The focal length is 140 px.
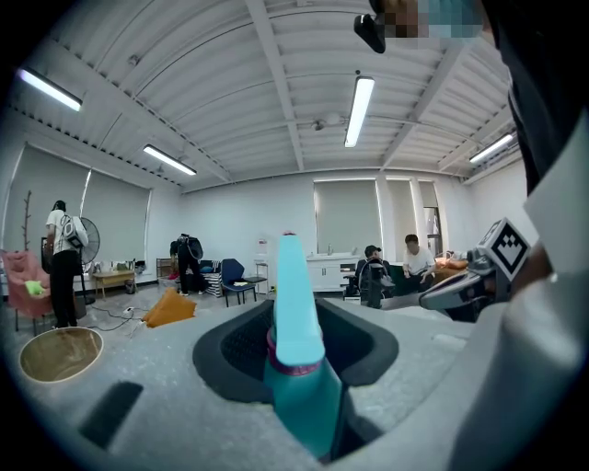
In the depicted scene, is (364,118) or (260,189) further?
(260,189)

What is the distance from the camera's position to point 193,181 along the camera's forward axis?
3.549 metres

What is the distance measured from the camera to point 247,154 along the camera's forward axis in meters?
2.667

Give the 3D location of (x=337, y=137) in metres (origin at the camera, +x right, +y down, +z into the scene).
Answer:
(0.792, -1.813, 2.252)

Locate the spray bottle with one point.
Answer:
(296, 340)

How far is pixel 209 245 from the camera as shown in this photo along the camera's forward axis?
11.450 feet

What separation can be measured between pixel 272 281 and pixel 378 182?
3.544 m

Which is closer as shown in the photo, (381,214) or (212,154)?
(212,154)

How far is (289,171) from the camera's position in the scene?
3.184 metres

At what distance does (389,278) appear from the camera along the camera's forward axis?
1.409 meters

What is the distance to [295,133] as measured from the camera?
6.502 feet

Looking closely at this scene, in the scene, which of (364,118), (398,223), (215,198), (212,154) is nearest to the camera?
(364,118)

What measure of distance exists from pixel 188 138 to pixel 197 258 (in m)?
2.333

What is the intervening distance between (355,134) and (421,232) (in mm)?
2890

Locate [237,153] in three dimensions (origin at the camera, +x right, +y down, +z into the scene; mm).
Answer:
(-1220, -1718, 2597)

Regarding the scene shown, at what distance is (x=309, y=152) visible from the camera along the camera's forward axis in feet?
9.012

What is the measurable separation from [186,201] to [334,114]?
466.9 centimetres

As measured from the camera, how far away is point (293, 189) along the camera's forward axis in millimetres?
3333
